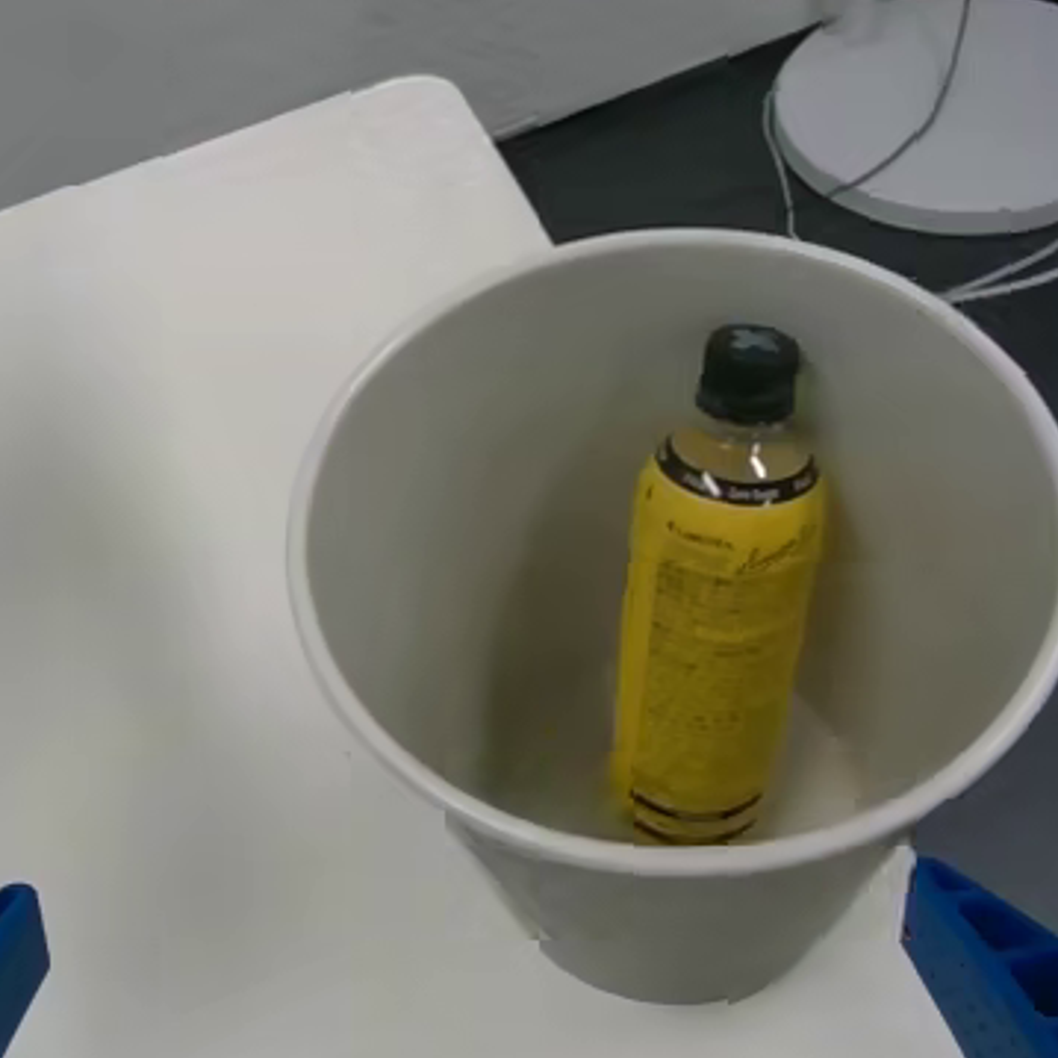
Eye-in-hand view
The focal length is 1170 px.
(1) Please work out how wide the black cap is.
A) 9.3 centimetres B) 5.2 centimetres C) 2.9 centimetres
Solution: C
